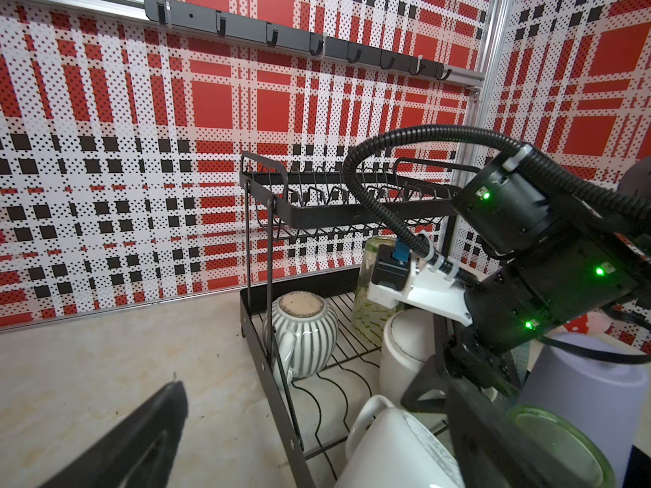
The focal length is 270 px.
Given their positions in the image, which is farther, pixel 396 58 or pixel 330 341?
pixel 396 58

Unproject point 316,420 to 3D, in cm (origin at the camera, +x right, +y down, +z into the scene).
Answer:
(-1.1, 18.8, 31.4)

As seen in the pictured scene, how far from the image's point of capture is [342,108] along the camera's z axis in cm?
61.0

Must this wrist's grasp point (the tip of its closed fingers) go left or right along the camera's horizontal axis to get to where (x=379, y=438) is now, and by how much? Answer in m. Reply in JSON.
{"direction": "right", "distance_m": 0.044}

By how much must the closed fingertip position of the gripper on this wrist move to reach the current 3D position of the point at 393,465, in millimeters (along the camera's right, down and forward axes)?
(50, 92, 94)

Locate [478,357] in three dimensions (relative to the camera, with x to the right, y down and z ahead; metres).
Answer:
(0.117, 0.082, 0.218)

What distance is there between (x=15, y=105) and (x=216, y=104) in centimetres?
27.7

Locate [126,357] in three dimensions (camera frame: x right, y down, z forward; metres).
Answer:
(-0.288, 0.154, 0.386)

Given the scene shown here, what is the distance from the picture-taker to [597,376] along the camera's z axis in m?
0.216

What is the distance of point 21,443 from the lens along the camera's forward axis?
273mm

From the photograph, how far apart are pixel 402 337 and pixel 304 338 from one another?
0.360ft

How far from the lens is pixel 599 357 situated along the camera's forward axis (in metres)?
0.228

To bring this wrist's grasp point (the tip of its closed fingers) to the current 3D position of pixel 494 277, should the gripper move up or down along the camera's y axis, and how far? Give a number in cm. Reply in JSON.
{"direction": "up", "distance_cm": 2.3}

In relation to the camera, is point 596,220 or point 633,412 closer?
point 596,220

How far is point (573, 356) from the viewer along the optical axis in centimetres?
23.4

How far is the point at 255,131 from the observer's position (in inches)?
21.28

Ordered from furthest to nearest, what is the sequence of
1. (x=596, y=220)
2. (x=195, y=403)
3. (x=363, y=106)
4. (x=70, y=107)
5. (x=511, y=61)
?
(x=511, y=61) → (x=363, y=106) → (x=70, y=107) → (x=195, y=403) → (x=596, y=220)

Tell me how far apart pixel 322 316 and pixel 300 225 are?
0.522 ft

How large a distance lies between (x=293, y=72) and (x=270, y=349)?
0.482 meters

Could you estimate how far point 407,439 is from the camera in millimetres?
199

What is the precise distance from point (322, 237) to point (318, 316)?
390 mm

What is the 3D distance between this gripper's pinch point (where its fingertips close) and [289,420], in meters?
0.185

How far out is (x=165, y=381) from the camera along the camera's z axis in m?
0.357

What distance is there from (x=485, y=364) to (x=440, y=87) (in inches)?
27.06

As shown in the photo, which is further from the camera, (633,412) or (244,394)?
(244,394)

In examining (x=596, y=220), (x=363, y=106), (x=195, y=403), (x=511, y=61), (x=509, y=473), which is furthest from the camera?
(x=511, y=61)

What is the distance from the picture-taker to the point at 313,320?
13.17 inches
